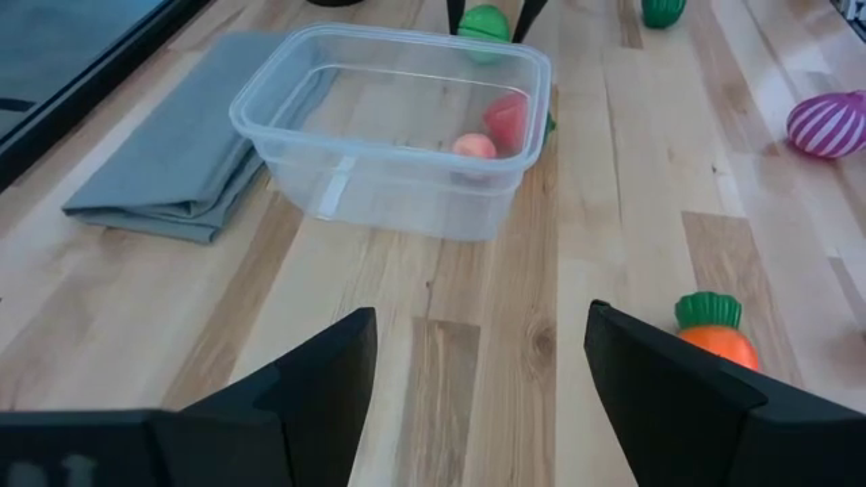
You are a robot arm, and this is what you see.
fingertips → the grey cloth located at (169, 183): 0.274 m
